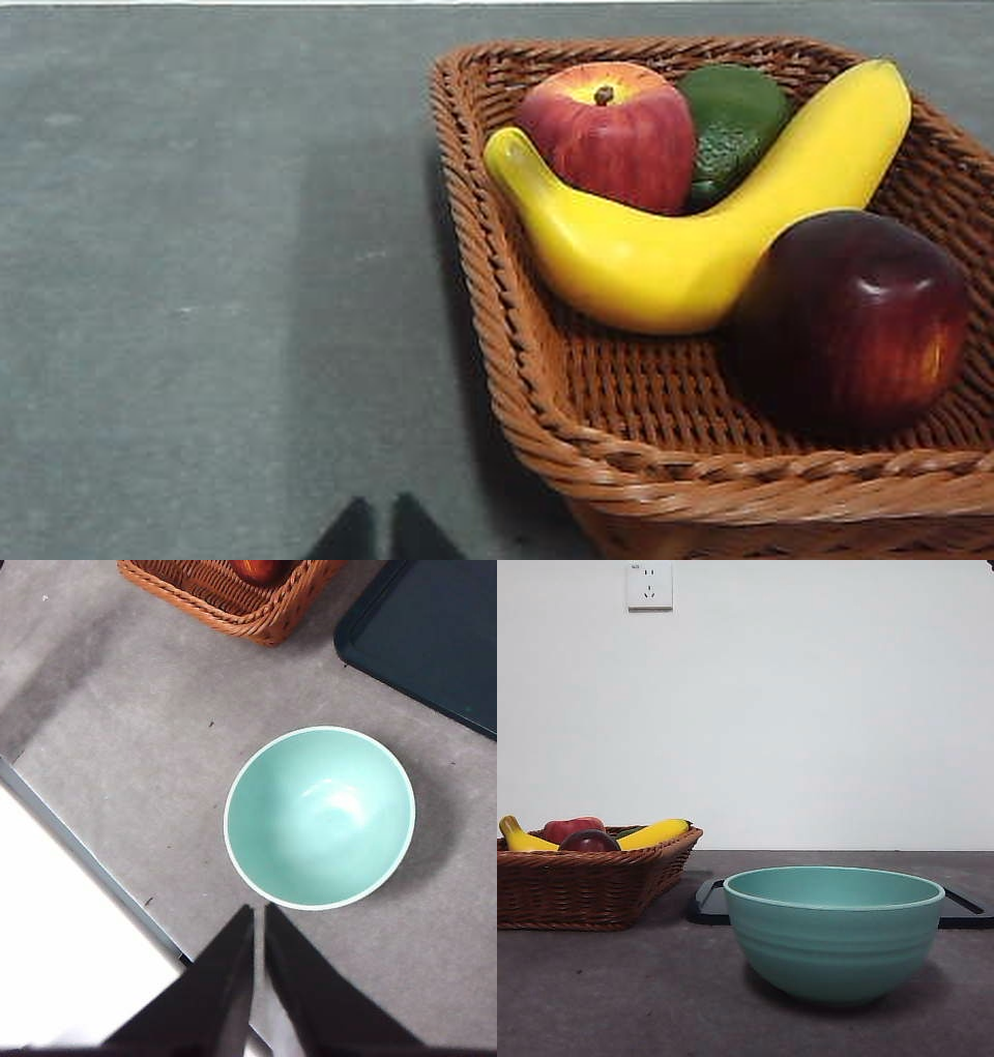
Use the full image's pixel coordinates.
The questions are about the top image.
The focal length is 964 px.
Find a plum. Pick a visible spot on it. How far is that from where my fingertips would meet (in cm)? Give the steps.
Where the fingertips would meet: pixel (392, 525), depth ≈ 12.3 cm
Plum: pixel (856, 315), depth ≈ 26.6 cm
Ahead = object depth - fingertip depth = 26.6 - 12.3 = 14.3 cm
Right of the fingertips ≈ 12.8 cm
Down from the fingertips ≈ -2.3 cm
Straight-line distance = sqrt(ahead^2 + right^2 + down^2) = sqrt(14.3^2 + 12.8^2 + (-2.3)^2) = 19.3 cm
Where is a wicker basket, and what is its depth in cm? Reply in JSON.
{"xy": [656, 458], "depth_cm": 21.0}
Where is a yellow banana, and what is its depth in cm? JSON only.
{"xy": [705, 218], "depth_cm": 32.7}
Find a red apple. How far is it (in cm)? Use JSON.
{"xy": [607, 133], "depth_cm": 33.7}
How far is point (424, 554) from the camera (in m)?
0.104
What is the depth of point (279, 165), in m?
0.471
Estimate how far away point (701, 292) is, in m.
0.310
